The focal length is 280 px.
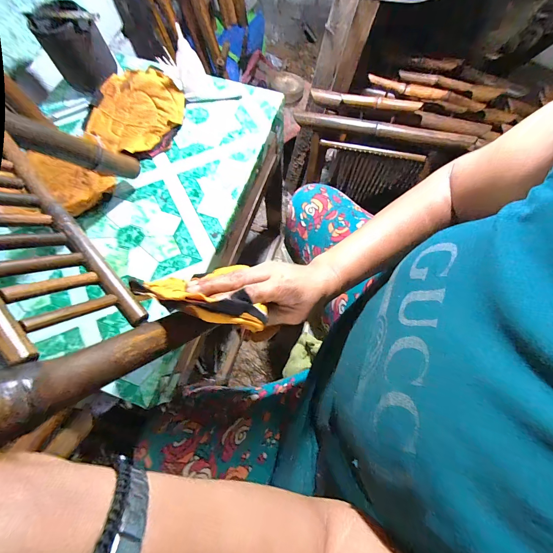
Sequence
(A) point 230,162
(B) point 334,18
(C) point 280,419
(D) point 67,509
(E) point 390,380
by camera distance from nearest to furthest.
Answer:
(D) point 67,509 < (E) point 390,380 < (C) point 280,419 < (A) point 230,162 < (B) point 334,18

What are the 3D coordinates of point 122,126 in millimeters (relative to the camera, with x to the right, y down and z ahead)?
(-260, -253, 469)

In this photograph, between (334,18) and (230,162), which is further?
(334,18)

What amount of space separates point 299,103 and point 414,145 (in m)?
0.440

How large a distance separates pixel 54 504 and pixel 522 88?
1000 millimetres

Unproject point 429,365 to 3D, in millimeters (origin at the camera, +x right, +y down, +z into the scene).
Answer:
(103, 60, 195)

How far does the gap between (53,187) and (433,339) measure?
0.535 meters

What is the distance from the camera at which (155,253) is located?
16.03 inches

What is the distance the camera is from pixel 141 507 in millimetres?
131

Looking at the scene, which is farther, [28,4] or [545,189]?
[28,4]

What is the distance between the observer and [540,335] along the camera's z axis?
147 millimetres

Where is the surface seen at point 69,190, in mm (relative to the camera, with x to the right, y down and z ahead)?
(-315, -131, 424)

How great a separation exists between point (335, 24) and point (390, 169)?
363 mm

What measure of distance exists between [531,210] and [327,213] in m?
0.328

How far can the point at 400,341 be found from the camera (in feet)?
0.736

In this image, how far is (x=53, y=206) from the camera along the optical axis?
0.243m

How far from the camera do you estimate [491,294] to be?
0.184 metres

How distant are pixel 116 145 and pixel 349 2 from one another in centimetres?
50.3

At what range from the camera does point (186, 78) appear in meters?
0.486

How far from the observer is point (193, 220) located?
0.424 m

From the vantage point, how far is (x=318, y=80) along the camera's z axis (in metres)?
0.665

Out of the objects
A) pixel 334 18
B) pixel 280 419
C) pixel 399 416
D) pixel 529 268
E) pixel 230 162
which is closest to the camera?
pixel 529 268

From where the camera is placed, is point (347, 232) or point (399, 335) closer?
point (399, 335)
